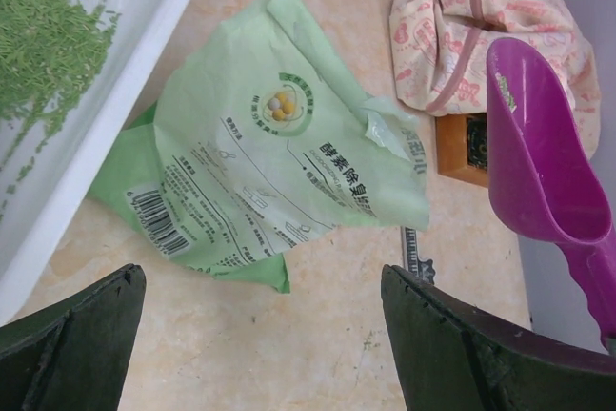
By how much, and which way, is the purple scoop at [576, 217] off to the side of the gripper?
Roughly 7.0 in right.
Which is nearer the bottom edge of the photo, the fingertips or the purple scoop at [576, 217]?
The fingertips are closer to the bottom edge than the purple scoop at [576, 217].
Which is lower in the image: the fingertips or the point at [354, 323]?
The point at [354, 323] is lower in the image.
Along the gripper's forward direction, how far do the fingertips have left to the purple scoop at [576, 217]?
Around 2.7 in to go.
